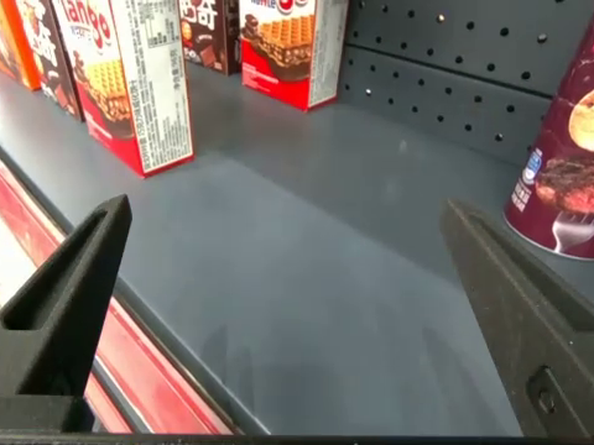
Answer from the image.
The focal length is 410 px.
In this picture, how far from the camera is pixel (219, 273)? 225 mm.
Please compute the straight-line distance between pixel (298, 204) and the grey shelf at (335, 247). 46 mm.
Pixel (167, 163): how much farther than pixel (572, 209)? 58 mm.
How far is pixel (572, 209) to pixel (219, 273)? 208 mm.
How far away does the grey shelf at (335, 247) sit from the point where this was shot? 246 mm.
Estimate how far from the lens pixel (274, 208) is. 273 mm.
What's the length of the vector from pixel (327, 257) to pixel (224, 230)? 66 mm.
Who's closer to the camera, pixel (298, 204) or pixel (327, 257)? Pixel (327, 257).
